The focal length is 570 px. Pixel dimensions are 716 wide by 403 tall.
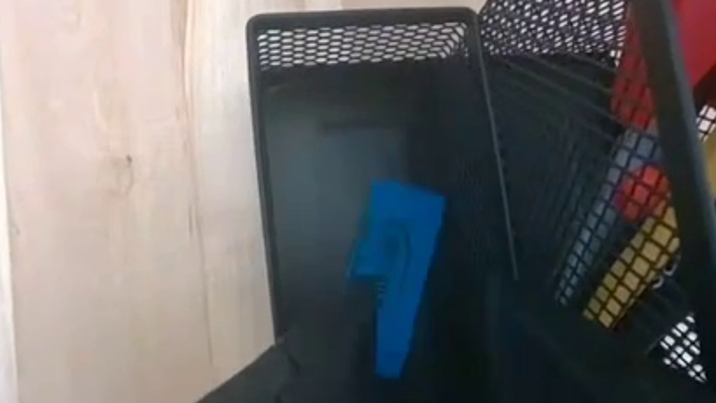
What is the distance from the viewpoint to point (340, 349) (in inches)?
3.09

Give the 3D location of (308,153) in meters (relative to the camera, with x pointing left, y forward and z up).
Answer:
(0.013, 0.152, 0.013)

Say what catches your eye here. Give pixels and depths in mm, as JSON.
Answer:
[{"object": "black organizer", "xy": [356, 44], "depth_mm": 141}, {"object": "blue block", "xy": [398, 268], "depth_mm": 149}]

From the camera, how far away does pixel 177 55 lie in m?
0.156

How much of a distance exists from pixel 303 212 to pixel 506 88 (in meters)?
0.060

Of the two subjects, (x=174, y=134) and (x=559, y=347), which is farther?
(x=174, y=134)

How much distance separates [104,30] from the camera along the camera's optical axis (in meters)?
0.155

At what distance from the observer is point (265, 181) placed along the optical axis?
0.145 metres

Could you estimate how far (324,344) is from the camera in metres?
0.076

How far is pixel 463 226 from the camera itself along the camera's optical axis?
151 millimetres

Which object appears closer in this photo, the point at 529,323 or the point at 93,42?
the point at 529,323

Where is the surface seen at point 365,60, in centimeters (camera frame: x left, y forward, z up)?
(-0.2, 14.9, 3.7)

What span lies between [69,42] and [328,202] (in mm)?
81

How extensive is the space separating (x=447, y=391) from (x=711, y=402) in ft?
0.308

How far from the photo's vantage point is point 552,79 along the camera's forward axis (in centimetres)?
11.0

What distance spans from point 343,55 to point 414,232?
49mm

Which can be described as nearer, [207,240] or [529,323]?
[529,323]

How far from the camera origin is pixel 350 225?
15.2 centimetres
